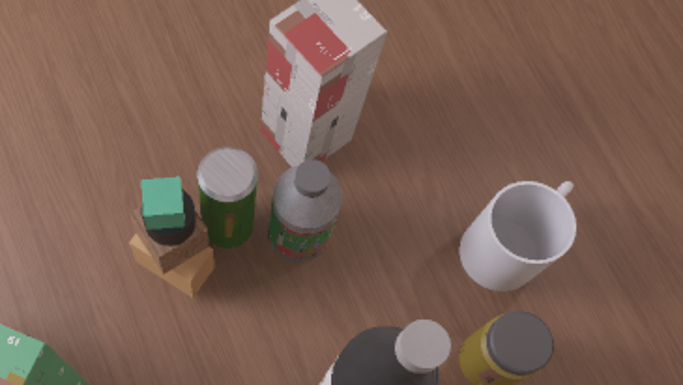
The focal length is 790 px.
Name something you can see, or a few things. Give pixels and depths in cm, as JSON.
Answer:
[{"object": "can", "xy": [227, 195], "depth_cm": 67.9}, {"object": "cube", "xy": [163, 202], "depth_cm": 63.1}]

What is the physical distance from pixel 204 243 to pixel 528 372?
1.005 feet

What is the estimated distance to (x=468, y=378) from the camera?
0.773m

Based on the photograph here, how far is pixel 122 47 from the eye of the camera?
0.875m

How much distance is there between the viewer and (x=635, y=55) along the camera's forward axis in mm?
954

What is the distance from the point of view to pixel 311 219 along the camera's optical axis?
2.318 feet

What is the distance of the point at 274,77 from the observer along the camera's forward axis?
0.740 metres

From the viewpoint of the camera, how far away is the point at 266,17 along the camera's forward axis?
913mm

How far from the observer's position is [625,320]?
82.9cm

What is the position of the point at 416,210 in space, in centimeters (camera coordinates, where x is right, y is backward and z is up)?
(7.6, -84.5, -1.9)

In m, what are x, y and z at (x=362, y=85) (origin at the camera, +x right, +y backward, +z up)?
(0.017, -0.747, 0.098)

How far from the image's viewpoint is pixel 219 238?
76.9 cm
